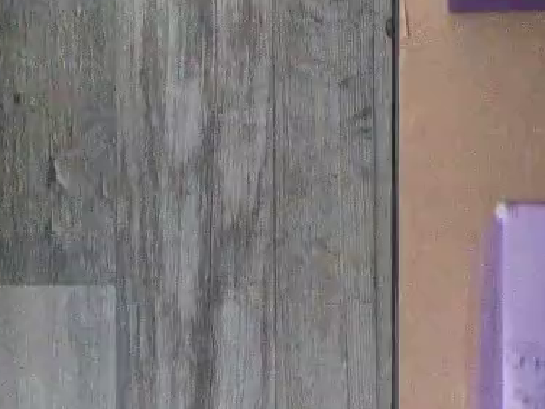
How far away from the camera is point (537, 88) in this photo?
31.8 cm

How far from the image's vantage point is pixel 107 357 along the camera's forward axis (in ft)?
1.360

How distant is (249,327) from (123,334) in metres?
0.060

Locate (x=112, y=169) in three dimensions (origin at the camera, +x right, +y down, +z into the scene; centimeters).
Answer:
(-7.5, -1.6, 42.1)

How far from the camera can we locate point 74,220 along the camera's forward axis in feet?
1.388

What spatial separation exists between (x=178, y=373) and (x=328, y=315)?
7.6 centimetres

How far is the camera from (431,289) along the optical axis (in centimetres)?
32.0

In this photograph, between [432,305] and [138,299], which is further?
[138,299]

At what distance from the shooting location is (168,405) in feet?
1.335

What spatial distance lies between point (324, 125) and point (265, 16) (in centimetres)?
5.8

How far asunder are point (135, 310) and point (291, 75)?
5.17 inches

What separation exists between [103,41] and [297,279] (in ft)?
0.477

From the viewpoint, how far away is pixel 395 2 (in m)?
0.338

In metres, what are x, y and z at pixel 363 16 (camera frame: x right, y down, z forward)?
(0.042, -0.086, 0.404)

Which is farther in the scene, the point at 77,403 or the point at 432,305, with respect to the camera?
the point at 77,403

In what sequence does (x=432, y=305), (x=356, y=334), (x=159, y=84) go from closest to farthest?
(x=432, y=305) < (x=356, y=334) < (x=159, y=84)

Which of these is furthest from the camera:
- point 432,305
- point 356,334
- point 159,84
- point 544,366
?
point 159,84

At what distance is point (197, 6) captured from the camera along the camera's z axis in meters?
0.420

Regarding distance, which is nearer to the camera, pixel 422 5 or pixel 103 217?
pixel 422 5

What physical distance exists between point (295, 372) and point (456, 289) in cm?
10.8

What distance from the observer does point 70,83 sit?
16.88 inches

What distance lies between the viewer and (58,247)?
0.424 meters

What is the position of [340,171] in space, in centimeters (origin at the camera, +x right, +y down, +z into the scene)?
(3.1, -1.5, 40.1)
